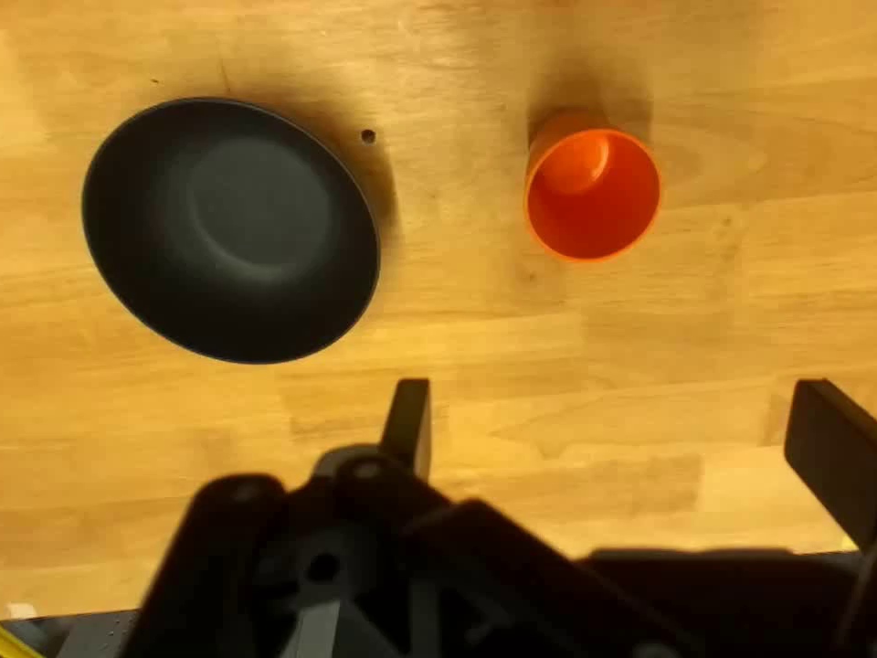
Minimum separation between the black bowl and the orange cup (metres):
0.094
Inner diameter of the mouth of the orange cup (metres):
0.071
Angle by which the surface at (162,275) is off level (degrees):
67
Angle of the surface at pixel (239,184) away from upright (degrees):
89
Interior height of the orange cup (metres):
0.078
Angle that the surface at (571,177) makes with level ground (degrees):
7
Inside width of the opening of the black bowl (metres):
0.153
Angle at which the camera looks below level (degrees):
58
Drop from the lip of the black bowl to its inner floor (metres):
0.059
